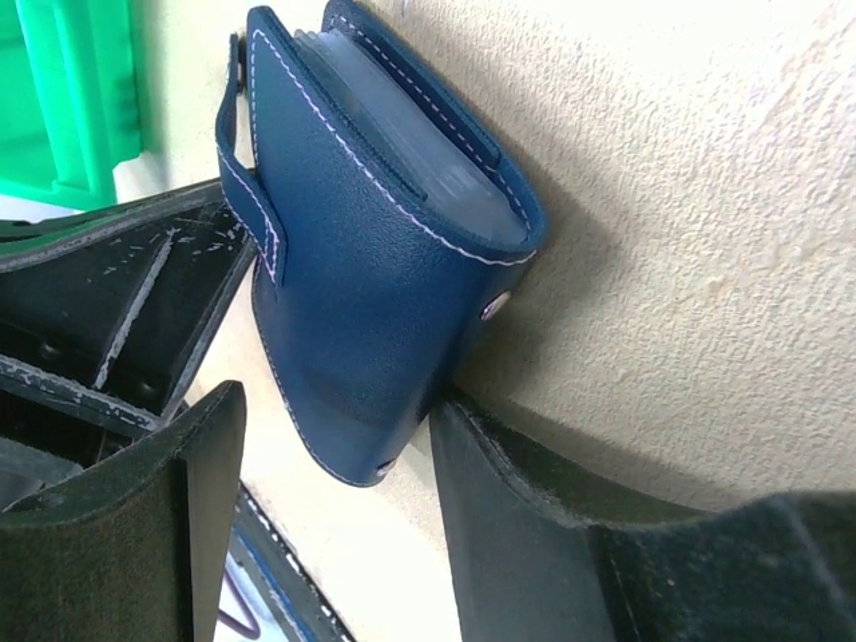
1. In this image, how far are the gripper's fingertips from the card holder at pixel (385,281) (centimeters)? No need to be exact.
Something like 5 cm.
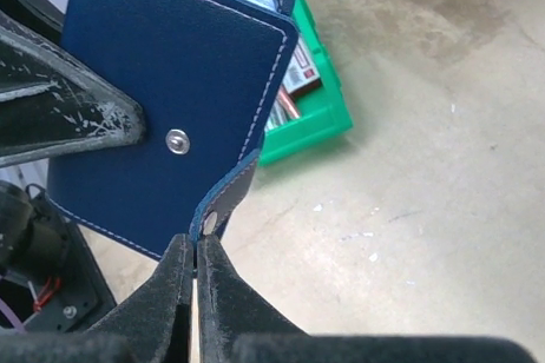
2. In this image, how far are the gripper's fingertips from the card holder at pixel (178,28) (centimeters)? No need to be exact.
Something like 6 cm.
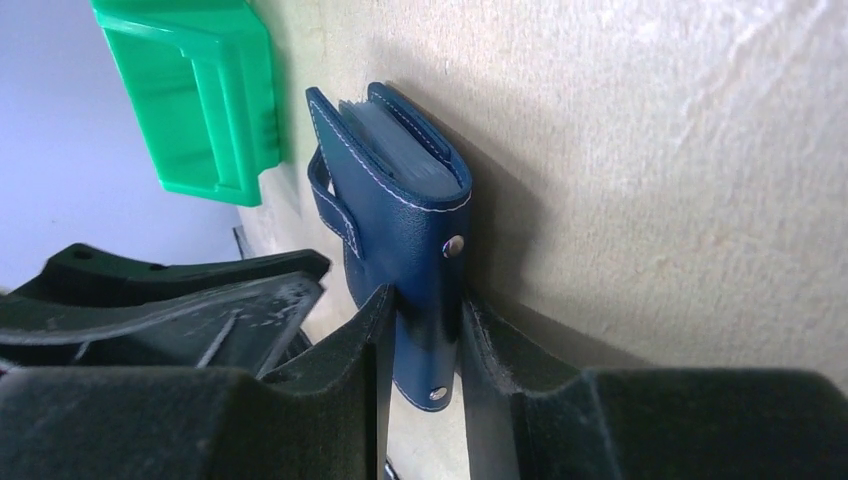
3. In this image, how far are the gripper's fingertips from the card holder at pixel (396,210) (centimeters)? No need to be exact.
Something like 4 cm.
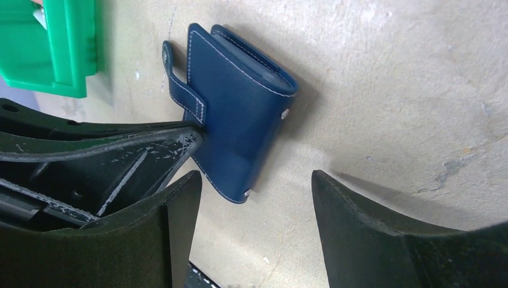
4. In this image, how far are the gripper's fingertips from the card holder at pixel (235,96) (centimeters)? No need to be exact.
Something like 5 cm.
